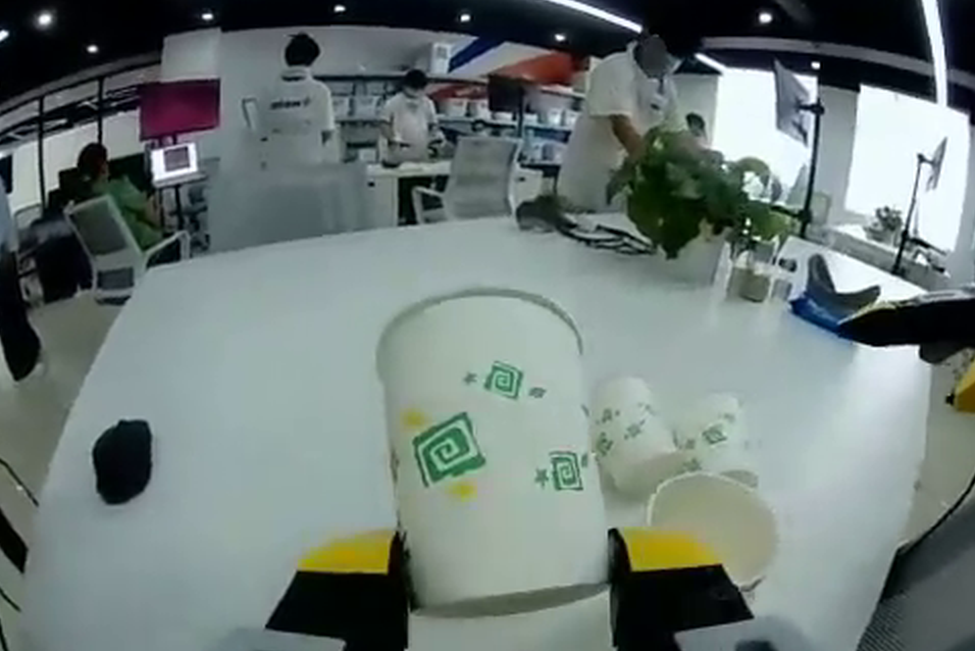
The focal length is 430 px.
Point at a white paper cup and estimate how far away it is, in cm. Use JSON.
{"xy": [488, 449], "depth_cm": 9.4}
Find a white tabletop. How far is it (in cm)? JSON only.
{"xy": [251, 372], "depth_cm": 43.7}
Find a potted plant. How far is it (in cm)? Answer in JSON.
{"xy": [694, 196], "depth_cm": 71.1}
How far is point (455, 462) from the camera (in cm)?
9.3
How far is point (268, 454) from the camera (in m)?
0.33
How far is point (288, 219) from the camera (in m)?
0.97
